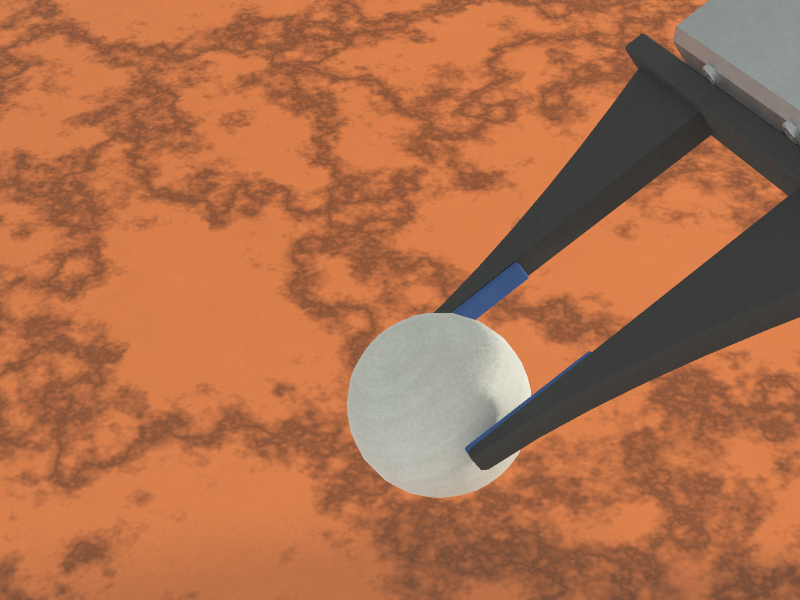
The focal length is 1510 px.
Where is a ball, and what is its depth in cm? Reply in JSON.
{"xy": [433, 402], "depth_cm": 30.6}
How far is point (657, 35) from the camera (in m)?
1.003
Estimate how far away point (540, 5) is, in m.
1.037
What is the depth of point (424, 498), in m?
0.688
